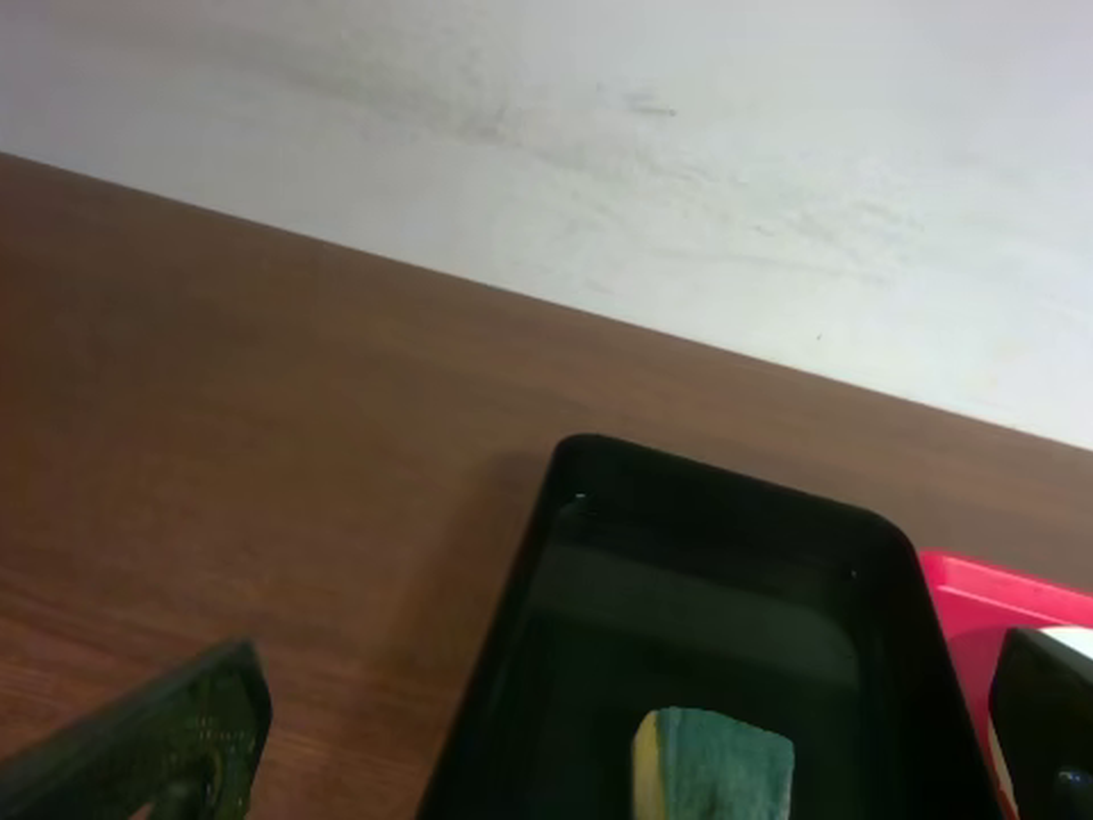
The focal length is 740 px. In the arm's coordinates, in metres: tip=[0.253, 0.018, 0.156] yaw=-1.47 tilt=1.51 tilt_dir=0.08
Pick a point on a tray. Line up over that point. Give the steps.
Tray: at (716, 593)
Going straight down, the gripper lands: below the image
Error right in the image ≈ 0.086 m
Error up in the image ≈ 0.205 m
Image right, in the arm's axes = (cos(yaw), sin(yaw)) = (cos(-1.47), sin(-1.47)) = (0.101, -0.995)
Image up, in the arm's axes = (-sin(yaw), cos(yaw)) = (0.995, 0.101)
Move = error right × image right + error up × image up = 0.086 × (0.101, -0.995) + 0.205 × (0.995, 0.101) = (0.213, -0.065) m
Target = tip + move = (0.253, 0.018) + (0.213, -0.065) = (0.466, -0.047) m
Length of the move = √(0.213² + (-0.065)²) = 0.223 m
Already lined up (within 0.02 m)? 0.223 ≥ 0.02, so no
